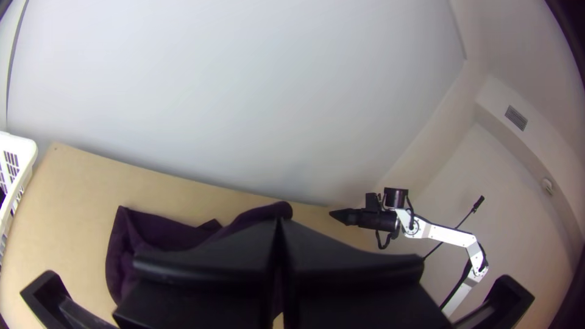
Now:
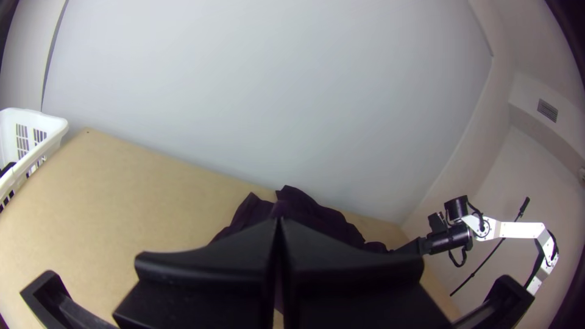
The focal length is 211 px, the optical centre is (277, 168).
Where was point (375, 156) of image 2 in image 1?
[328, 151]
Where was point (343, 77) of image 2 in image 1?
[301, 80]
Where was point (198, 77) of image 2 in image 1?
[156, 83]
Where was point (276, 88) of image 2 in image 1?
[234, 92]
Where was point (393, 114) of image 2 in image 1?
[349, 113]
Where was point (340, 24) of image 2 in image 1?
[306, 27]
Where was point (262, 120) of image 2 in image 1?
[219, 122]
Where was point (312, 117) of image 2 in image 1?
[267, 118]
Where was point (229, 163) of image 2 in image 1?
[188, 162]
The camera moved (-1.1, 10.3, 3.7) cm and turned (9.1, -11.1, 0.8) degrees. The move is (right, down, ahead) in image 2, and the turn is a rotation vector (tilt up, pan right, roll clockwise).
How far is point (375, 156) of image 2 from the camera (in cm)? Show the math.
Match in image 1: (328, 151)
Lens distortion: too large to triangulate
Depth by eye ≈ 76.6 cm
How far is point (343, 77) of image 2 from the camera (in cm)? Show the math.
Match in image 1: (301, 80)
Lens distortion: too large to triangulate
Depth by eye ≈ 57.9 cm
